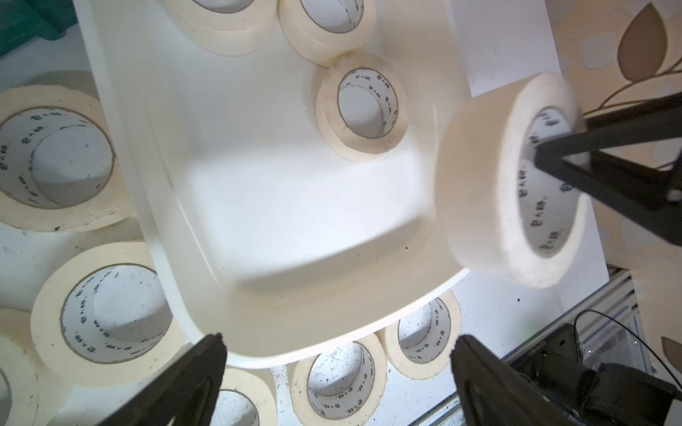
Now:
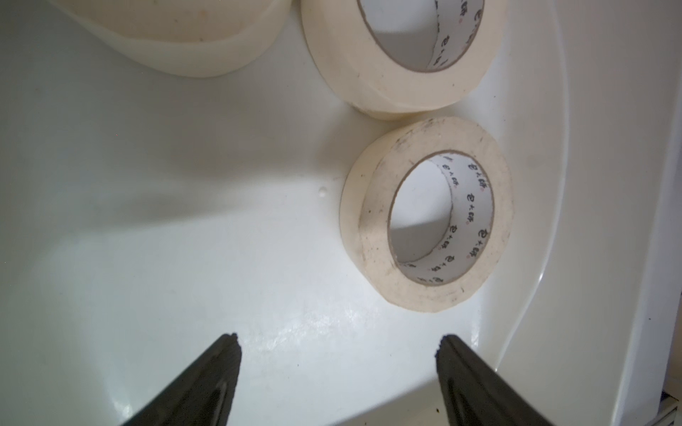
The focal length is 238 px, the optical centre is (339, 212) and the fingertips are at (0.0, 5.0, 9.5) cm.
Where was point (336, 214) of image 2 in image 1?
[315, 122]
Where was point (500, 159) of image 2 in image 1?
[393, 71]
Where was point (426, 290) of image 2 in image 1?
[368, 140]
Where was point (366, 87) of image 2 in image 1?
[314, 42]
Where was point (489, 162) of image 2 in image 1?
[386, 73]
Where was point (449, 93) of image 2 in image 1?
[356, 41]
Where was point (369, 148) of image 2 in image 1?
[323, 82]
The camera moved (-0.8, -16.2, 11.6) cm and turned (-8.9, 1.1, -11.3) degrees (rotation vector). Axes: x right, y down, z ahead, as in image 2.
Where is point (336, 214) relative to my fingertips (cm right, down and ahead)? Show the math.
In image 1: (315, 122)
Lens distortion: small
Corrected for the turn = (315, 122) rotated by (8.9, -1.1, 11.3) degrees = (332, 73)
Parallax in y = 73 - 214 = -141 px
Pixels from centre = 73 - 212 = -139 px
Depth = (focal length · move down - pixels from centre · move ahead) / parallax = (238 · (-16.2) - (-139) · 11.6) / (-141) = (-3855.6 - (-1612.4)) / (-141) = -2243.2 / (-141) = 15.9 cm
Right of the camera = (x - centre x) · depth / focal length = (336 - 339) · 15.9 / 238 = -0.2 cm
Down from the camera = (y - centre y) · depth / focal length = (214 - 212) · 15.9 / 238 = 0.1 cm
From the fingertips = (right, down, depth) - fingertips = (-0.2, 0.1, 15.9) - (0.0, 5.0, 9.5) = (-0.2, -4.9, 6.4) cm
Would closing now pinch that exact spot? no
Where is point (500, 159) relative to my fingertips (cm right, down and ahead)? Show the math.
In image 1: (393, 71)
Lens distortion: small, but non-square pixels can throw off triangulation
Depth ≈ 15.7 cm
Right of the camera ≈ 10.6 cm
Down from the camera ≈ -3.3 cm
From the fingertips = (right, down, depth) - fingertips = (10.6, -3.3, 15.7) - (0.0, 5.0, 9.5) = (10.6, -8.3, 6.2) cm
Would closing now pinch that exact spot? no
